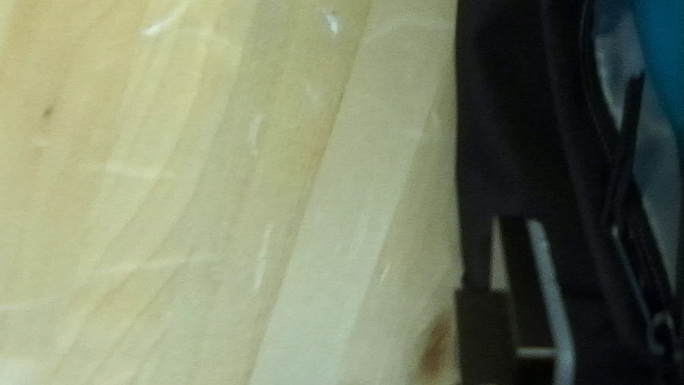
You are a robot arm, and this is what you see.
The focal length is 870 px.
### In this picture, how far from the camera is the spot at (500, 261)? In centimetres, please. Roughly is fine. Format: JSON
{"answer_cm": 15}

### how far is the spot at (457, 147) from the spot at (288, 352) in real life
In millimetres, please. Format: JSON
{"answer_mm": 81}

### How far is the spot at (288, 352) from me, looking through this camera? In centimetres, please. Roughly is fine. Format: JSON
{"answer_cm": 27}

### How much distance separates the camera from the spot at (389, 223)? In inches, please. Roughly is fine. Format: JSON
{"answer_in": 10}

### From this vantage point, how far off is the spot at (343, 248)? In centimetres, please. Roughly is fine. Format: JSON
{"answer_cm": 26}

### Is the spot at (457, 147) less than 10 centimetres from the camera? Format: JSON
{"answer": false}

